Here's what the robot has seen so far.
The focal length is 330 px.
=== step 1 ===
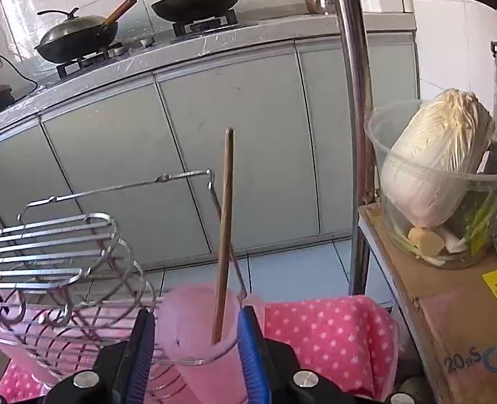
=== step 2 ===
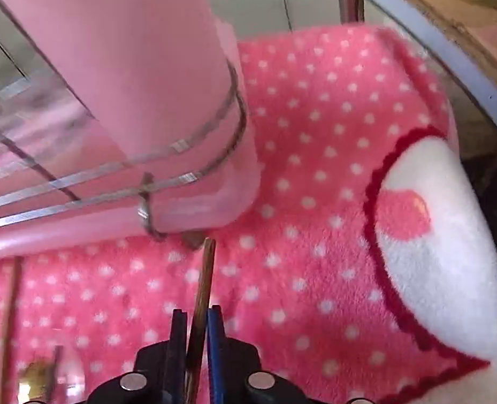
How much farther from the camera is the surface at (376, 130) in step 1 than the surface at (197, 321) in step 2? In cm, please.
30.9 cm

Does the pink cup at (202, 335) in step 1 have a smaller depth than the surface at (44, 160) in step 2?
Nope

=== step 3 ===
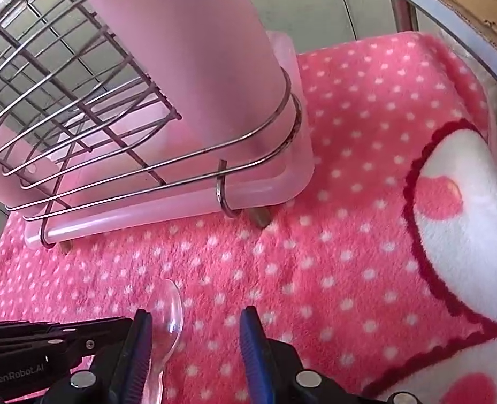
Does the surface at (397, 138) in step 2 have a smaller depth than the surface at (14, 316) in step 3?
Yep

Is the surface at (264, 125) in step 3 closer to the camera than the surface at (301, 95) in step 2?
Yep

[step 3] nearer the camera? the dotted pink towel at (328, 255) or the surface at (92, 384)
The surface at (92, 384)

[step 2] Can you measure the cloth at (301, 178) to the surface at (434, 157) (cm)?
7.6 cm

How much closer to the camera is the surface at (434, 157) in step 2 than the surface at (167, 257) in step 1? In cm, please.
101.6 cm

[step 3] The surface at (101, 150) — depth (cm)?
25.7 cm

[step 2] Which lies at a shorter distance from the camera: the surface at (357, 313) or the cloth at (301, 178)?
The surface at (357, 313)

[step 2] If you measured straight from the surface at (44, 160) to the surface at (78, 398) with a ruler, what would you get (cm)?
12.3 cm

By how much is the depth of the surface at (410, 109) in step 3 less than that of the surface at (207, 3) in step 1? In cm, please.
70.6 cm

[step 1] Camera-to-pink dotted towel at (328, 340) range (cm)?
34.0 cm

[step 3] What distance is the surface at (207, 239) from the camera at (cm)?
21.3 cm

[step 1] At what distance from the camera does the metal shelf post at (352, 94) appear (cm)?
44.7 cm

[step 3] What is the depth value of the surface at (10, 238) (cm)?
31.8 cm

